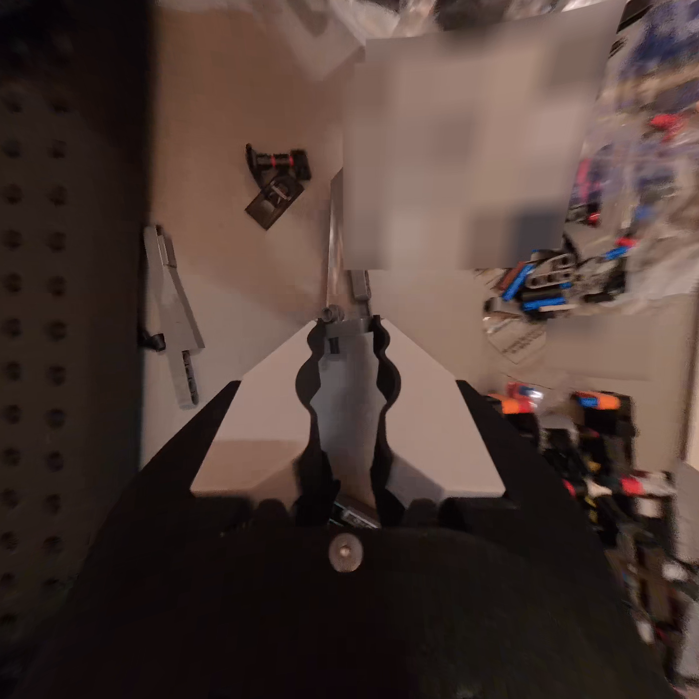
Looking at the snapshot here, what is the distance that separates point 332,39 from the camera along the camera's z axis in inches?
6.55

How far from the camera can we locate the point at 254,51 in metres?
0.166

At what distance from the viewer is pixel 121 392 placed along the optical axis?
6.17 inches

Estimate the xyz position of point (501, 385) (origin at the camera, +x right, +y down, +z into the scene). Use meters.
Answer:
(0.091, 0.022, 0.177)

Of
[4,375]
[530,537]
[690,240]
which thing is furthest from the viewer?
[690,240]

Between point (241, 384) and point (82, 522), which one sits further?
point (82, 522)

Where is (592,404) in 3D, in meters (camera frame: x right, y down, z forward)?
(0.130, 0.029, 0.156)

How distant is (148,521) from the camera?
5.7 centimetres

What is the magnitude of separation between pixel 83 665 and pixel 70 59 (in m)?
0.234

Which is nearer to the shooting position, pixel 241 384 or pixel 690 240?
pixel 241 384

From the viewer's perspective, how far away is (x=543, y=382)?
177 mm

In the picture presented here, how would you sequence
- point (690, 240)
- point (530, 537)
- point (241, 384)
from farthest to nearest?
point (690, 240), point (241, 384), point (530, 537)

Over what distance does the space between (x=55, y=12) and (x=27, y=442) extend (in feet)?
0.695

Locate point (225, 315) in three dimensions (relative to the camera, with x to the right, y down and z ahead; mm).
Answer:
(-73, -20, 171)

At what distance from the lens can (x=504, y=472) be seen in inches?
2.63

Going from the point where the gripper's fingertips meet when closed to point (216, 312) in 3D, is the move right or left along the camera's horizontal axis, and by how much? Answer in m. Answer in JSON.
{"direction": "left", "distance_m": 0.078}

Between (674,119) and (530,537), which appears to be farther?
(674,119)

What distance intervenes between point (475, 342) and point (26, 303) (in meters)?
0.240

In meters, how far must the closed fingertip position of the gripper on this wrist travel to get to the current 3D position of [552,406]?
0.134

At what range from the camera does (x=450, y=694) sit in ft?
0.120

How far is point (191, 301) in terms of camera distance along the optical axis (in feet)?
0.560

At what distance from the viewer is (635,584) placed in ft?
0.381

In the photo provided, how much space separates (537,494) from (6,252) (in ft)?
0.787

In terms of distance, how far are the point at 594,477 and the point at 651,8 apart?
0.258 metres

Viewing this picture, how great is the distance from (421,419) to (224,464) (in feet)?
0.165

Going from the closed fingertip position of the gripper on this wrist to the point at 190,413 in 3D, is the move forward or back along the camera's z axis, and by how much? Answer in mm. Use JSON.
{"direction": "forward", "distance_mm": 20}

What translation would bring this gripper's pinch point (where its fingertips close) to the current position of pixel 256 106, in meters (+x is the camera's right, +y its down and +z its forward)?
(-0.053, -0.124, 0.015)
